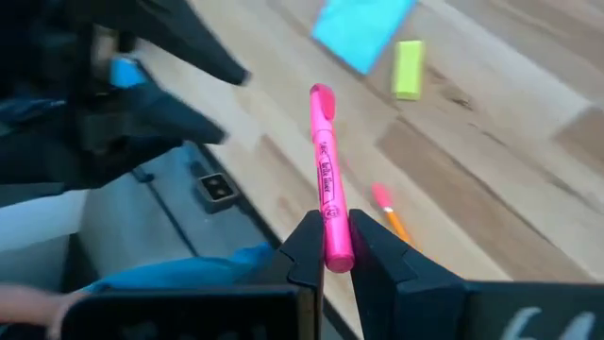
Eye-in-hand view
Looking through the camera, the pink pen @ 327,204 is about 0.103 m away.
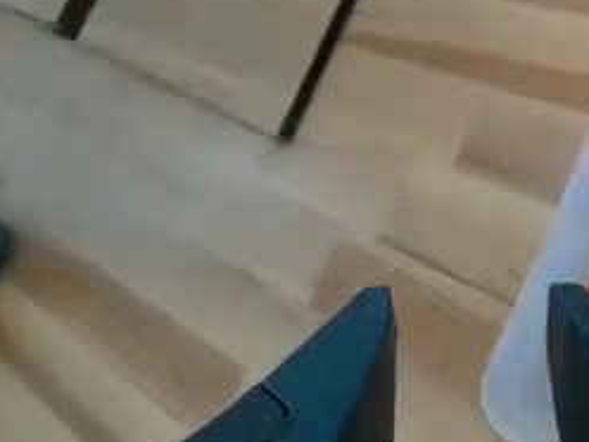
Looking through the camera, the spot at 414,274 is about 0.359 m away.
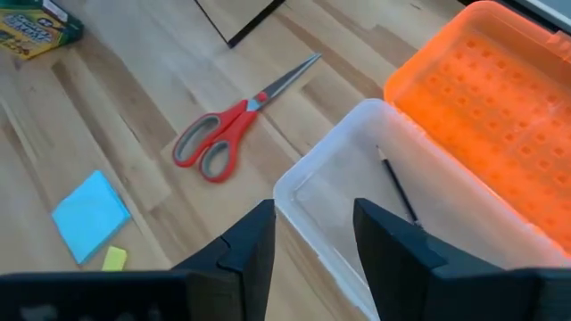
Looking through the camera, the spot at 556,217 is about 0.238 m away.
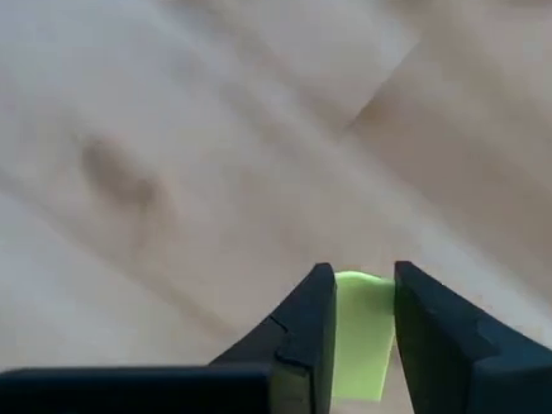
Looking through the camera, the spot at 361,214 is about 0.153 m away.
